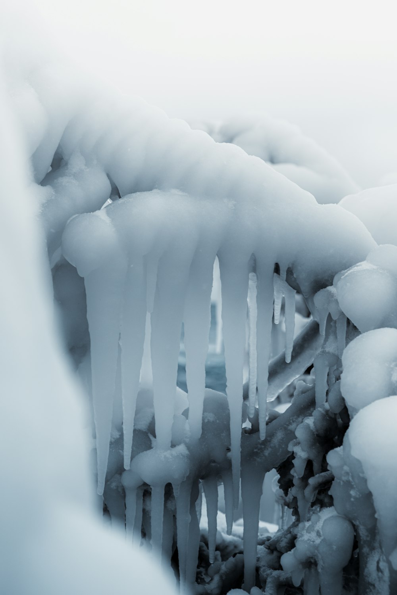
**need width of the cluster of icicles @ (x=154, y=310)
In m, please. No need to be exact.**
~0.33 m

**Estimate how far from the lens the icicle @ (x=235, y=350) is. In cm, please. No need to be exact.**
~107 cm

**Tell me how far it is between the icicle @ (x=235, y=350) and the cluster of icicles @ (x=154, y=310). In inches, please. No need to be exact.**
~5 in

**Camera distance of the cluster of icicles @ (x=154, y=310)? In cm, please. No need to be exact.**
~106 cm

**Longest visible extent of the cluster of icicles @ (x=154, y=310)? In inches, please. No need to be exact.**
~20 in

